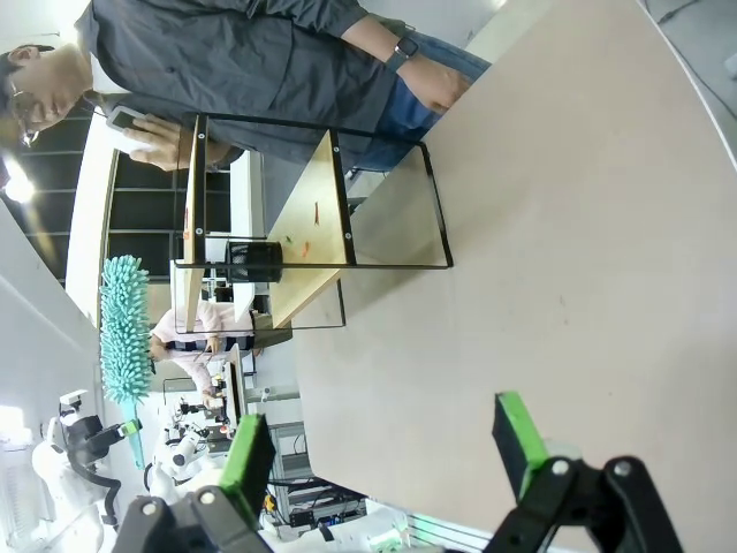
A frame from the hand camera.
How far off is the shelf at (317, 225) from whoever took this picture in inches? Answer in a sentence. That's 22.8 inches.
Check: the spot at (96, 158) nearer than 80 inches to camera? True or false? false
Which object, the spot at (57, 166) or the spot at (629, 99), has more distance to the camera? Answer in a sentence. I'd go with the spot at (57, 166).
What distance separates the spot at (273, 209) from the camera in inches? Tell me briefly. Approximately 84.1 inches.
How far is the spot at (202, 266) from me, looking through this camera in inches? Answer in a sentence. I'd estimate 16.4 inches.
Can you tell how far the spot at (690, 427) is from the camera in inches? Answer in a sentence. That's 10.4 inches.
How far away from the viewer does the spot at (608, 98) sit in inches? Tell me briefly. Depth: 13.0 inches.
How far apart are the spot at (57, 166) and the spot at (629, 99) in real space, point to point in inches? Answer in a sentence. They're about 241.2 inches apart.
